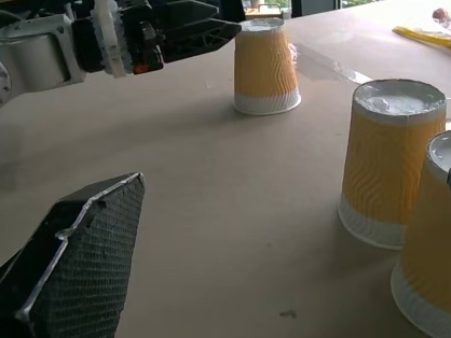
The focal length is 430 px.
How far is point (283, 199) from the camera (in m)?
0.318
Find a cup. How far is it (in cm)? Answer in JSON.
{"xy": [397, 113], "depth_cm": 23.4}
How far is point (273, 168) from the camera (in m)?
0.356
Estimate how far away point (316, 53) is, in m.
0.605
